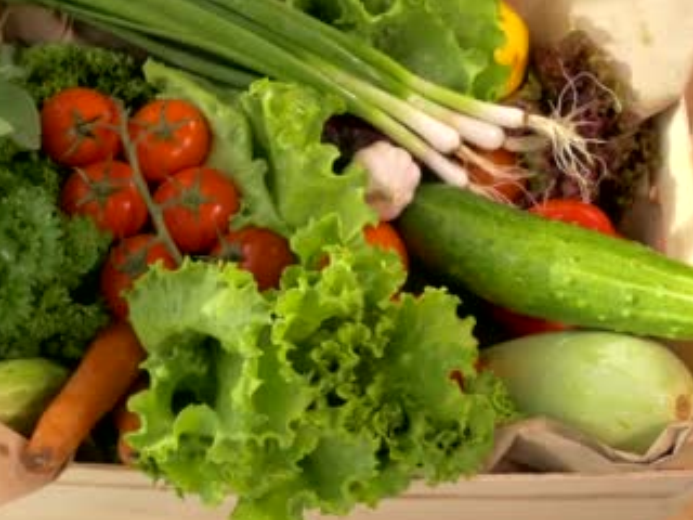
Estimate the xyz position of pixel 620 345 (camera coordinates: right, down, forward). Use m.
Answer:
(0.19, 0.06, 0.89)

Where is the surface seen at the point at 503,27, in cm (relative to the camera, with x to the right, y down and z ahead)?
(13, -19, 104)

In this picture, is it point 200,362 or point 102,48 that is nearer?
point 200,362

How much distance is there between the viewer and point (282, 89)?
912 millimetres

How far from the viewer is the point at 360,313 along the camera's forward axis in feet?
2.54

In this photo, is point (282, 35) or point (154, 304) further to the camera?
point (282, 35)

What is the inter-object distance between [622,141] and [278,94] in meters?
0.29

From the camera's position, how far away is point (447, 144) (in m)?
0.99

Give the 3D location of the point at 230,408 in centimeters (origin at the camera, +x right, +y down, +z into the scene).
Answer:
(-7, 9, 75)

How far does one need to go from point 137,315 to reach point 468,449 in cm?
22

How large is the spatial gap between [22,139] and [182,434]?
0.80ft

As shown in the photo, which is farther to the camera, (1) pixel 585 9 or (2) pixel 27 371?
(1) pixel 585 9

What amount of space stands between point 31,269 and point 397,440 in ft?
0.89

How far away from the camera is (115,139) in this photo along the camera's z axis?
918 mm

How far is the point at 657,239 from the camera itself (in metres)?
1.02

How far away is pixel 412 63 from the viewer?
104 centimetres

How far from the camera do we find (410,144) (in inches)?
38.8

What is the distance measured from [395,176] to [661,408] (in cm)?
26

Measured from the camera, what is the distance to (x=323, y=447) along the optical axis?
769 millimetres

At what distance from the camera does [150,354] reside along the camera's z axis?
81 cm

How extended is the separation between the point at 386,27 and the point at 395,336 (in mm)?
325
